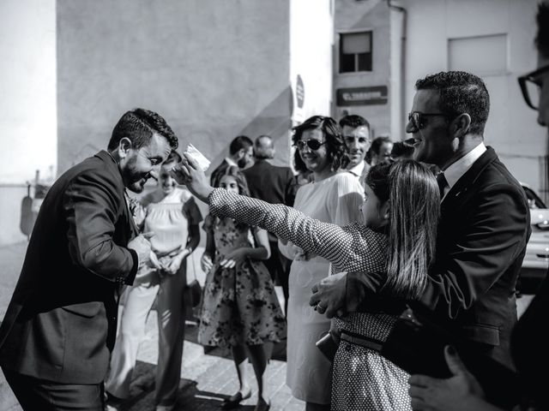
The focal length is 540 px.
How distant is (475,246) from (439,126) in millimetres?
571

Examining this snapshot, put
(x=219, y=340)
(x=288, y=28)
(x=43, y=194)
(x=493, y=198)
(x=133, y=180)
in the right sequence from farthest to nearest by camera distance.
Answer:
(x=288, y=28), (x=43, y=194), (x=219, y=340), (x=133, y=180), (x=493, y=198)

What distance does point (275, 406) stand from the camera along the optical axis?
179 inches

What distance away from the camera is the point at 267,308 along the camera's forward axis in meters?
4.61

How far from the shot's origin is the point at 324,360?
319cm

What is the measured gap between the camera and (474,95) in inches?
86.7

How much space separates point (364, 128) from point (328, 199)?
83.6 inches

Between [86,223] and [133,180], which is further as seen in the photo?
[133,180]

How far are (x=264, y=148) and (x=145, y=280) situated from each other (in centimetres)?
217

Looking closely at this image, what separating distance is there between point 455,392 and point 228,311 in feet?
11.0

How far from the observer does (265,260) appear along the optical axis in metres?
5.04

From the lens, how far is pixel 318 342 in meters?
2.62

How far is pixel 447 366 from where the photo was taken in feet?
4.80

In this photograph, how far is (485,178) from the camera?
205cm

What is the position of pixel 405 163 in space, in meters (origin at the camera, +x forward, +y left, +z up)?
(2.20, -0.53, 0.17)

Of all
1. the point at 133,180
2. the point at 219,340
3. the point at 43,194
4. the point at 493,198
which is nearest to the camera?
the point at 493,198

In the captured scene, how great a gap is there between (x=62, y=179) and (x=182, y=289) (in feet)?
8.40

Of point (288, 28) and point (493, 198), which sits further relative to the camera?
point (288, 28)

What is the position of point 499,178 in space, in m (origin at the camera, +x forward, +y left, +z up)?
(2.04, -0.85, 0.10)

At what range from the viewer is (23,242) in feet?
19.4

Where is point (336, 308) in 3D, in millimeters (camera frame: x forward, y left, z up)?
(2049, -236, -392)

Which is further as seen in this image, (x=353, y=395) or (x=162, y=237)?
(x=162, y=237)

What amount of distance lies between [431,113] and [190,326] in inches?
186
